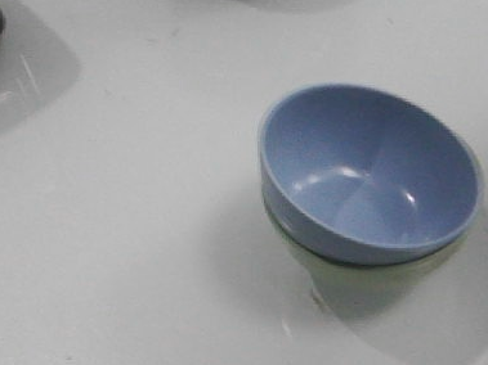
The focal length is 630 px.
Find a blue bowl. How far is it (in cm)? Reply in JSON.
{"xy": [371, 184], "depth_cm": 42.8}
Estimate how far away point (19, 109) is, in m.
0.535
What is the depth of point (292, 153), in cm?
41.4
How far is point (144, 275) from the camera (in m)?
0.427
